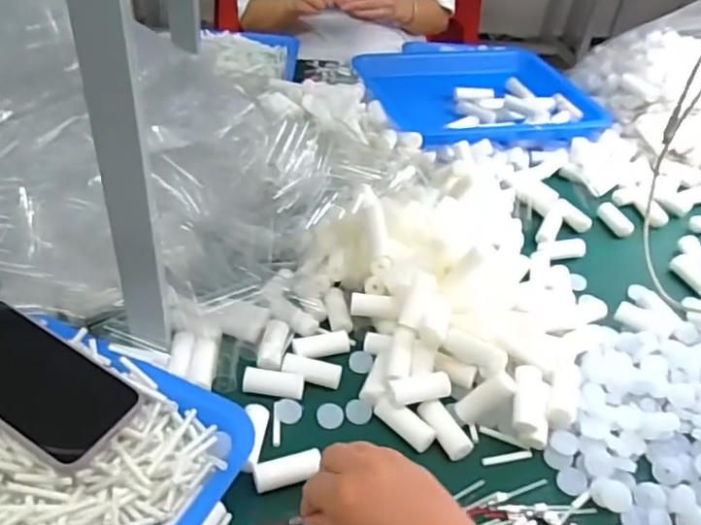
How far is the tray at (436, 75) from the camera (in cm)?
89.6
